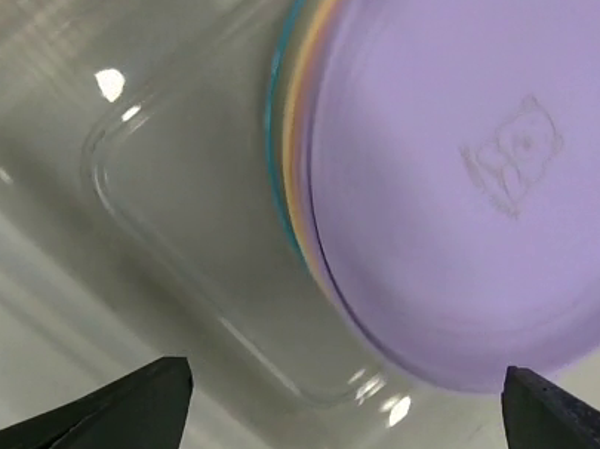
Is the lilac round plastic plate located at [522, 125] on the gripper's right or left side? right
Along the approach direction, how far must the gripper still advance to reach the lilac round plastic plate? about 12.6cm
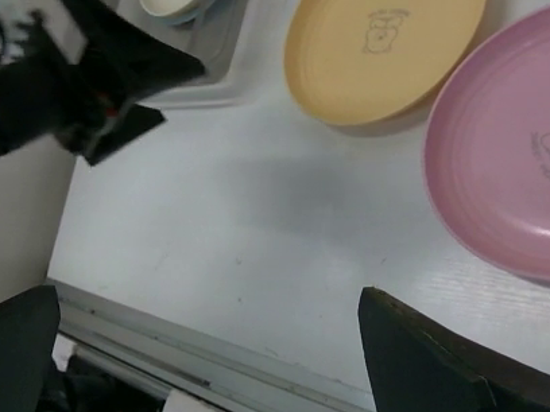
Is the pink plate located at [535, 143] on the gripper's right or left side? right
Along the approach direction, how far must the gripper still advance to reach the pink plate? about 21.3cm
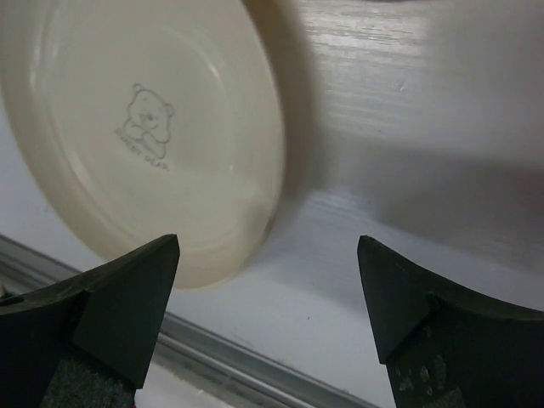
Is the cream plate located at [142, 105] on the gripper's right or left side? left
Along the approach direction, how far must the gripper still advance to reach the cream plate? about 8.6cm
